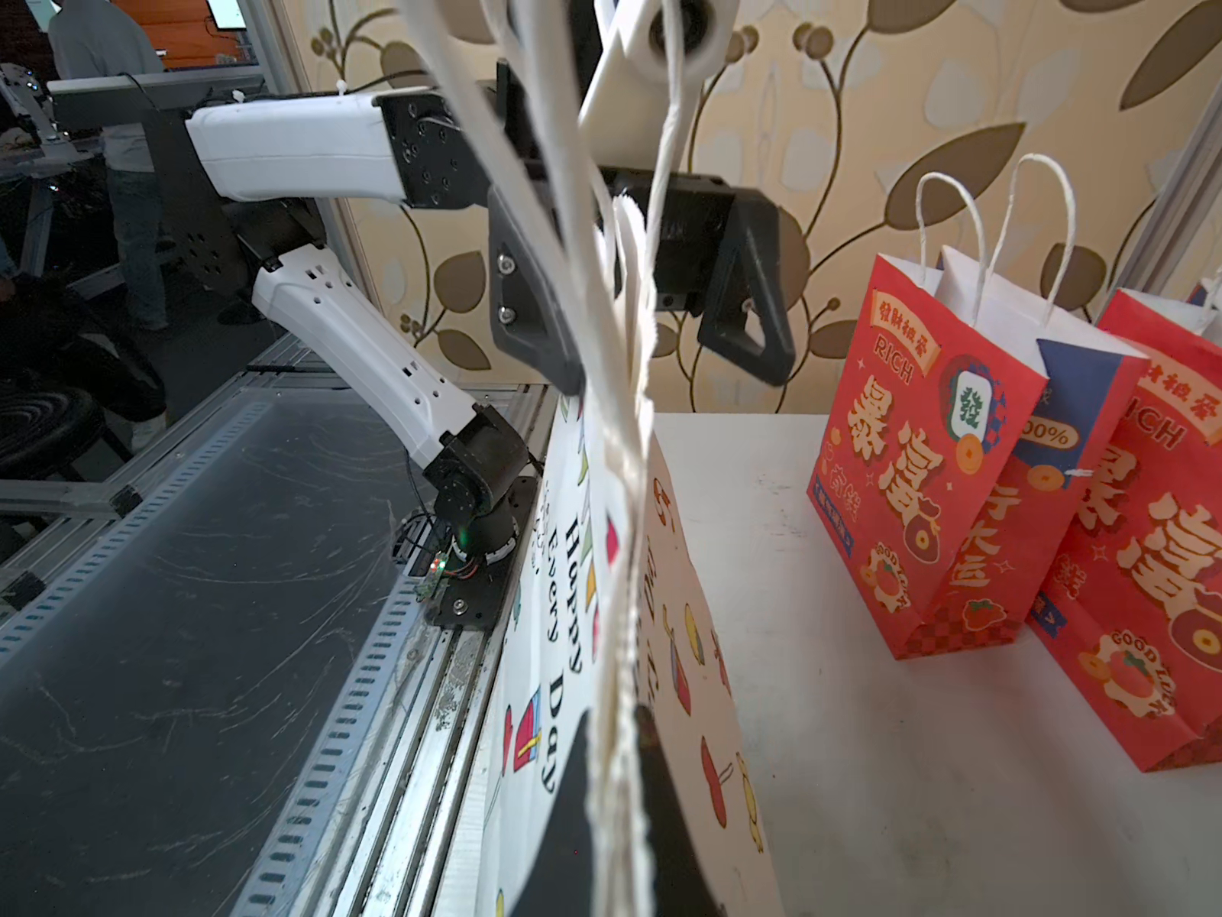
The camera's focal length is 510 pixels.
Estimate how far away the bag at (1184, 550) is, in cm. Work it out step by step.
Physical span ≈ 28.6 cm
Edge pixels: (1184, 329), (1184, 765)
Span in the image = 765 - 329 = 436 px
Distance from the camera = focal length · physical span / span in the image = 510 · 28.6 / 436 = 33.5 cm
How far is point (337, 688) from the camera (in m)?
0.453
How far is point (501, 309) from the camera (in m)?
0.201
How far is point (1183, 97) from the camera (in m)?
0.538
